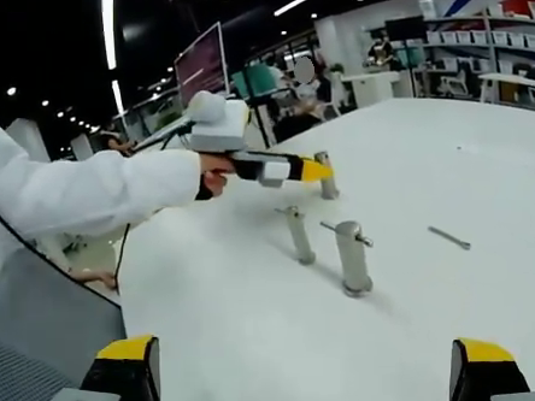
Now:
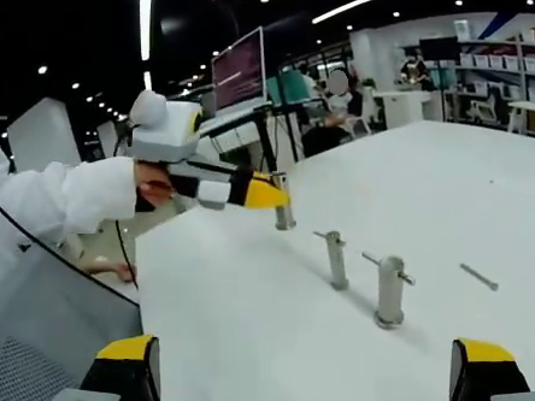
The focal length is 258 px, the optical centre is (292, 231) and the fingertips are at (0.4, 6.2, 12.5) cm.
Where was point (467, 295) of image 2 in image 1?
[437, 257]
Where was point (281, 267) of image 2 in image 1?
[248, 249]
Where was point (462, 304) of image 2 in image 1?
[431, 266]
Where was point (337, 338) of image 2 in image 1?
[306, 311]
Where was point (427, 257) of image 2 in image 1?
[393, 223]
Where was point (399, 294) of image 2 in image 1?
[362, 260]
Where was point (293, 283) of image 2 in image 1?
[261, 262]
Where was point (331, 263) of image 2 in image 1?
[294, 237]
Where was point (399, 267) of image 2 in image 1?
[355, 231]
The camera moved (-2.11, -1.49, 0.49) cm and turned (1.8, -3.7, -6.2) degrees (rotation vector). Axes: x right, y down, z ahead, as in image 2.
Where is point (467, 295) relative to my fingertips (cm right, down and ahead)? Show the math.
Same point in image 1: (437, 257)
Lens distortion: too large to triangulate
Estimated depth ≈ 20.0 cm
Right of the camera ≈ 16.8 cm
Down from the camera ≈ 6.2 cm
Offset = (right, down, depth) − fingertips = (16.8, 6.2, 20.0) − (0.4, 6.2, 12.5) = (16.4, 0.0, 7.5) cm
Between the fingers? no
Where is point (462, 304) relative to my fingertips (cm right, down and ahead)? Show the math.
Same point in image 1: (431, 266)
Lens distortion: too large to triangulate
Estimated depth ≈ 19.4 cm
Right of the camera ≈ 15.7 cm
Down from the camera ≈ 6.8 cm
Offset = (right, down, depth) − fingertips = (15.7, 6.8, 19.4) − (0.4, 6.2, 12.5) = (15.3, 0.6, 6.9) cm
Between the fingers? no
